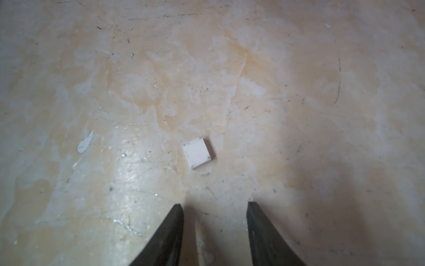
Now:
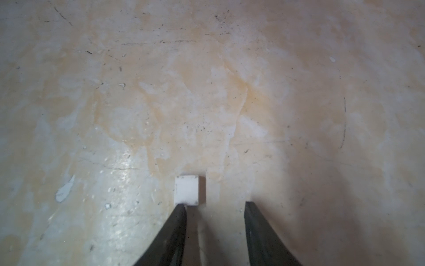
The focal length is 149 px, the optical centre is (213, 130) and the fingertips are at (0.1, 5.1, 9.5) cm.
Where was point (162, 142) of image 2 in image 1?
[169, 101]
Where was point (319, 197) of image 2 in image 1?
[315, 144]
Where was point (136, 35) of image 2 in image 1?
[141, 11]
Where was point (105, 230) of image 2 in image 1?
[122, 174]
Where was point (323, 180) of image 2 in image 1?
[318, 130]
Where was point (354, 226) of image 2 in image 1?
[347, 168]
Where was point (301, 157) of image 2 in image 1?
[298, 111]
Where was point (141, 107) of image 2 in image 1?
[149, 73]
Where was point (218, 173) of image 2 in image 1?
[221, 126]
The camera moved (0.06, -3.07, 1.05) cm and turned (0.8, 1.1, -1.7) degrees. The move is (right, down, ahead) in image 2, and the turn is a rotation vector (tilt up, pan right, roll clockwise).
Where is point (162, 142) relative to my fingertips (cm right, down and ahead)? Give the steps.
Same point in image 1: (169, 101)
Lens distortion: small
Without the rotation = (169, 101) rotated by (-0.8, -1.1, 1.7) degrees = (167, 102)
Shift in y = 102 − 142 = -40 px
Pixels from centre = 102 − 130 = -28 px
Depth = (focal length × move down − pixels from centre × move ahead) ÷ shift = (149 × (-3.07) − (-28) × 1.05) ÷ (-40) = (-457.43 − (-29.4)) ÷ (-40) = -428.03 ÷ (-40) = 10.7 cm
Right of the camera = (x − centre x) × depth ÷ focal length = (162 − 213) × 10.7 ÷ 149 = -3.7 cm
Down from the camera = (y − centre y) × depth ÷ focal length = (142 − 130) × 10.7 ÷ 149 = 0.9 cm
Offset = (right, down, depth) − fingertips = (-3.7, 0.9, 10.7) − (0.1, 5.1, 9.5) = (-3.8, -4.2, 1.2) cm
Would closing now pinch that exact spot? no
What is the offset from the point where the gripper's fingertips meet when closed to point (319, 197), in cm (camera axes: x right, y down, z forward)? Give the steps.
Same point in image 1: (315, 144)
Lens distortion: small
Without the rotation = (315, 144) rotated by (-0.8, -1.1, 1.7) degrees = (311, 149)
Shift in y = 149 − 197 = -48 px
Pixels from centre = 149 − 130 = 19 px
Depth = (focal length × move down − pixels from centre × move ahead) ÷ shift = (149 × (-3.07) − 19 × 1.05) ÷ (-48) = (-457.43 − 19.95) ÷ (-48) = -477.38 ÷ (-48) = 9.9 cm
Right of the camera ≈ 7.1 cm
Down from the camera ≈ 4.1 cm
Offset = (right, down, depth) − fingertips = (7.1, 4.1, 9.9) − (0.1, 5.1, 9.5) = (7.0, -1.0, 0.4) cm
Would closing now pinch that exact spot? no
